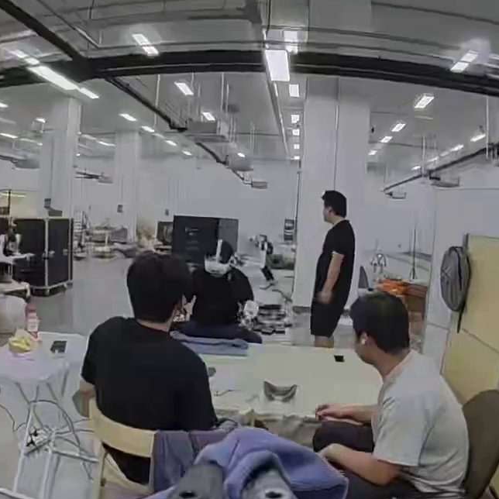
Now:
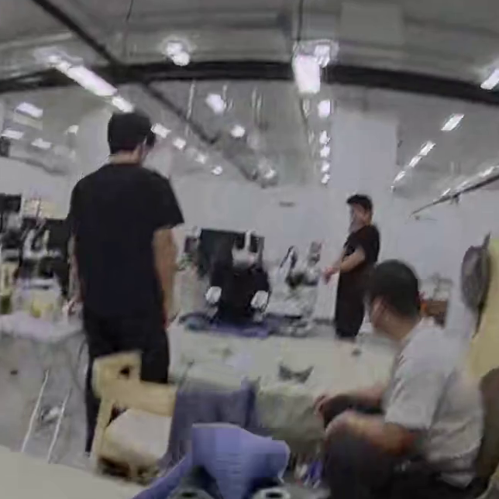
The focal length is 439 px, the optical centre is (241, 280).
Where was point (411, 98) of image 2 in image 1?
[382, 83]
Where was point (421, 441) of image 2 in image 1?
[409, 475]
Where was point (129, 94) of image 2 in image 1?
[95, 86]
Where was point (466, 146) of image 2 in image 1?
[438, 123]
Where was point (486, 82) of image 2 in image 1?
[457, 64]
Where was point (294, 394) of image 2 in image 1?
[281, 415]
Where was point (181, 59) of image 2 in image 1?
[147, 51]
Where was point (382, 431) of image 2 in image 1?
[370, 466]
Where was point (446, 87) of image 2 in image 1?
[417, 71]
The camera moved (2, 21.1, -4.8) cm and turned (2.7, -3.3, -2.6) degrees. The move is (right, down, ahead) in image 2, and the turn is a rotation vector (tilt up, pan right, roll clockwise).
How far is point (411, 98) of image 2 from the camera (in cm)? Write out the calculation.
Same point in image 1: (382, 83)
Lens distortion: too large to triangulate
Estimated depth: about 658.4 cm
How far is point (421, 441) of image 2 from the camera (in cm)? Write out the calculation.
Same point in image 1: (409, 475)
Lens distortion: too large to triangulate
Estimated depth: about 125.4 cm
